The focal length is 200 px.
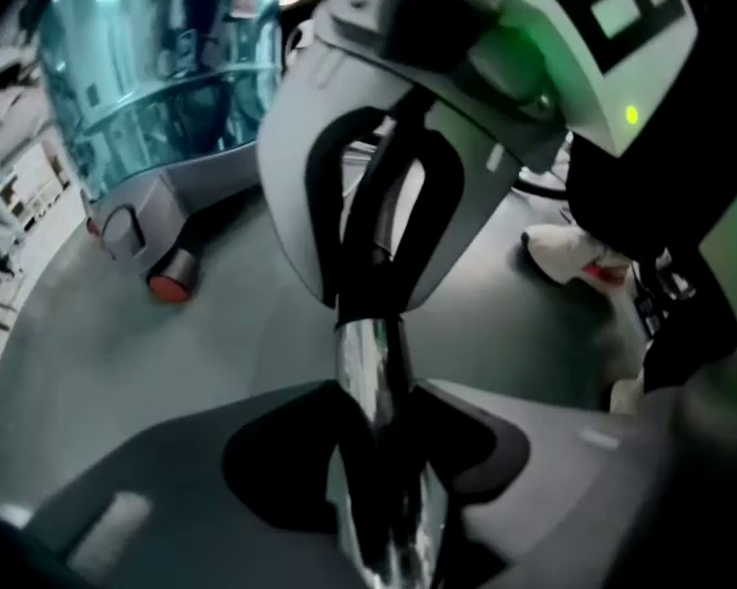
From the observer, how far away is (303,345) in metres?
0.155

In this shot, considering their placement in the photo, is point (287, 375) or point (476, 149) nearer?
point (476, 149)

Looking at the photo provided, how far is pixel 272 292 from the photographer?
0.176 m

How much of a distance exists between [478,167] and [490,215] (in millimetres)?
27

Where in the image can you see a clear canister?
[153, 77]

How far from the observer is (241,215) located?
0.226 m

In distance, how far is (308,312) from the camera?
0.561 feet

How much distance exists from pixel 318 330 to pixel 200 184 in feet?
0.593

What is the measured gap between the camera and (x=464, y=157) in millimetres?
74

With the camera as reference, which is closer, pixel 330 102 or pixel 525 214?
pixel 330 102

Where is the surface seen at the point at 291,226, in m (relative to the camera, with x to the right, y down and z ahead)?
(-0.039, -0.034, 0.092)

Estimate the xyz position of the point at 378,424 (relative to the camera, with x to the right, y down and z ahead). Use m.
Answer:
(0.003, 0.045, 0.063)

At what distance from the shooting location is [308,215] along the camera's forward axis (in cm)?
8.9

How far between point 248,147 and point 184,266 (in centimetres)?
13.7

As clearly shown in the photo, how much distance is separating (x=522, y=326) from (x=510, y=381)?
69mm

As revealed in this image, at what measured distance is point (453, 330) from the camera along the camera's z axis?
180 mm

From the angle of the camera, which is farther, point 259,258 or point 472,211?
point 259,258

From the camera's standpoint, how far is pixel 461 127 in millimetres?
66
